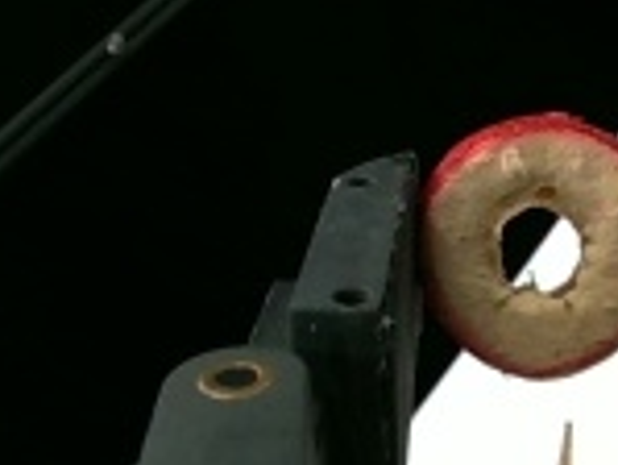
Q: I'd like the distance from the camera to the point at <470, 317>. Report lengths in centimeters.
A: about 9.6 cm
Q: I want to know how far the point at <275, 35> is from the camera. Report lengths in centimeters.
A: about 132.7 cm
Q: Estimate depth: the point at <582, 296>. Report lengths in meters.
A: about 0.094 m
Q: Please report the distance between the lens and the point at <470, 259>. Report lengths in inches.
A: about 3.8 in
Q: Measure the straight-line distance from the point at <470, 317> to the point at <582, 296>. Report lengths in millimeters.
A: about 12 mm
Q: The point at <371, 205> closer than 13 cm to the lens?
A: yes
